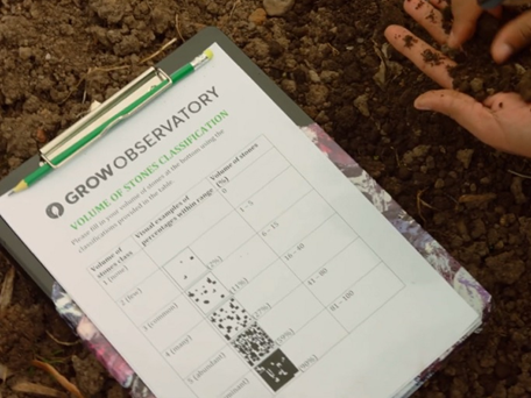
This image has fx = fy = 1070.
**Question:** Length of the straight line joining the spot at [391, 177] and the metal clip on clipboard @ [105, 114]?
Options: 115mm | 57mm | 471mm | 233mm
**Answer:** 233mm

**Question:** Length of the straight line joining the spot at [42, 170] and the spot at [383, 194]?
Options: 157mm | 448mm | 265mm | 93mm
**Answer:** 265mm

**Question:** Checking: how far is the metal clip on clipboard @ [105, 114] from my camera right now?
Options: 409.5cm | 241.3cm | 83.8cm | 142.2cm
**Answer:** 83.8cm

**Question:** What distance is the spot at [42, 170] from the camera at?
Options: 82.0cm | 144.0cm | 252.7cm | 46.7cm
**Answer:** 82.0cm

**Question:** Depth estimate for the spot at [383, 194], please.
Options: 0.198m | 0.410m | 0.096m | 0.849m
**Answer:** 0.849m

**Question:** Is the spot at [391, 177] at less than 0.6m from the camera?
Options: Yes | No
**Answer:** No

